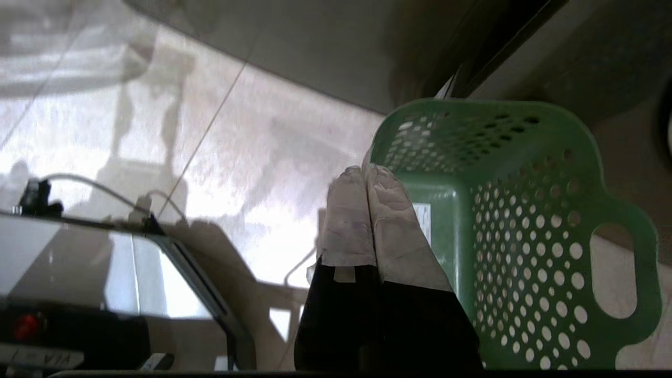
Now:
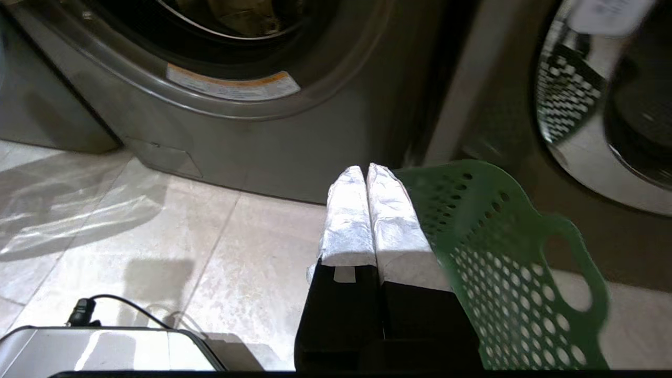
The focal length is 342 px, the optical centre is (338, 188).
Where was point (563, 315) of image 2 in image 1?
[584, 309]
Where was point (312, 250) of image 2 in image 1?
[319, 152]
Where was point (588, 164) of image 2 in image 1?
out of view
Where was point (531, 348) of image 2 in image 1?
[529, 316]
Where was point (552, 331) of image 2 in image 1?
[563, 314]
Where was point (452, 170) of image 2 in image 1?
[516, 111]
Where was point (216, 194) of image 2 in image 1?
[215, 61]
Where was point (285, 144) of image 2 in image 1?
[308, 20]
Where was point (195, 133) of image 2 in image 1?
out of view
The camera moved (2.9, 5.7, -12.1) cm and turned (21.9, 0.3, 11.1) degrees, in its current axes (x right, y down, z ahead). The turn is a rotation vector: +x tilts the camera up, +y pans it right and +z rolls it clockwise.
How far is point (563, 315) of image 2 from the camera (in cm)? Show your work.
Same point in image 1: (584, 309)
Lens distortion: small
Corrected for the turn = (584, 309) rotated by (-21.9, -0.3, -11.1) degrees = (671, 419)
Parallax in x = 671 - 563 = 108 px
Pixels from centre = 671 - 338 = 333 px
Depth = (focal length · move right - pixels from centre · move ahead) / parallax = (342 · 2.9 - 333 · (-12.1)) / 108 = (991.8 - (-4029.3)) / 108 = 5021.1 / 108 = 46.5 cm
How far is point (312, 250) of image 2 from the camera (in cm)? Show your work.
Same point in image 1: (319, 152)
Lens distortion: small
Corrected for the turn = (319, 152) rotated by (-21.9, -0.3, -11.1) degrees = (323, 289)
Parallax in y = 289 - 250 = 39 px
Pixels from centre = 289 - 188 = 101 px
Depth = (focal length · move down - pixels from centre · move ahead) / parallax = (342 · 5.7 - 101 · (-12.1)) / 39 = (1949.4 - (-1222.1)) / 39 = 3171.5 / 39 = 81.3 cm
